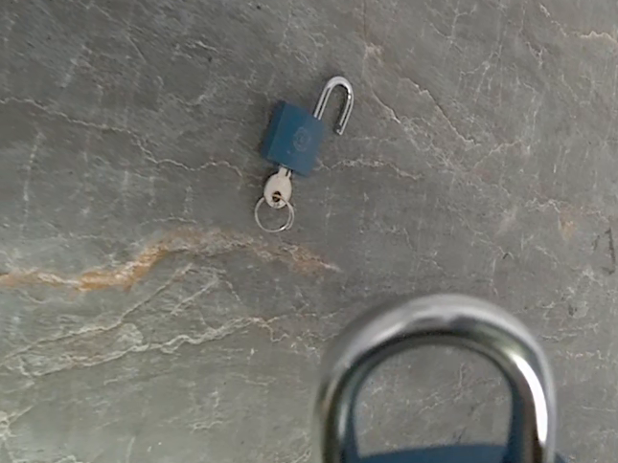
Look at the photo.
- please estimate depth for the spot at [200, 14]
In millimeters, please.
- 261 millimeters.
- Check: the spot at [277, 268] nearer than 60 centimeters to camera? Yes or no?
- Yes.
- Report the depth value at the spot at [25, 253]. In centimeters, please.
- 24.0 centimeters.
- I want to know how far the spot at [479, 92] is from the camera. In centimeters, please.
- 37.1 centimeters.
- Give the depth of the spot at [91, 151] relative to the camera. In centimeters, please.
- 24.6 centimeters.
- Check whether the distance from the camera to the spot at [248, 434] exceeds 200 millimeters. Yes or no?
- Yes.
